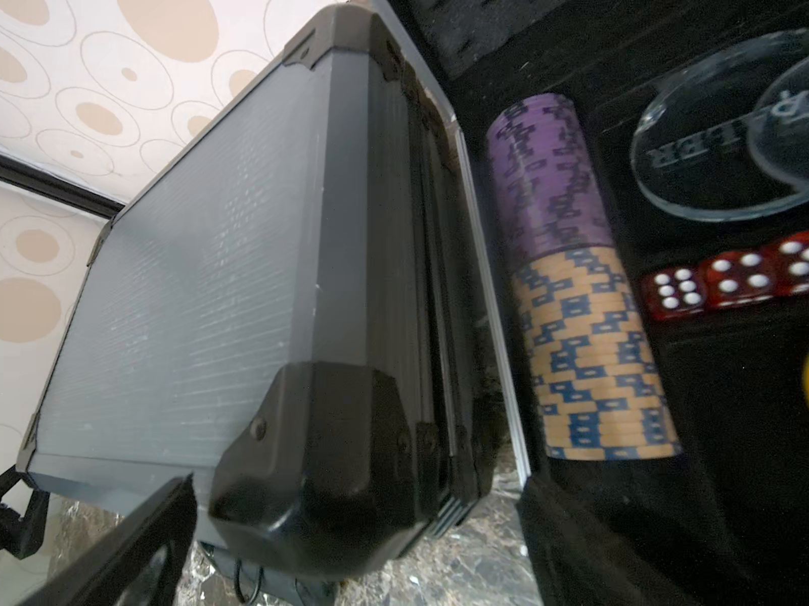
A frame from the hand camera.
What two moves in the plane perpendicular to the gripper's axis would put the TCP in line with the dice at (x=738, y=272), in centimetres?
right: 12.8 / up: 4.5
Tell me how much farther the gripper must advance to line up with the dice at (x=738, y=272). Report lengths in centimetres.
4.4
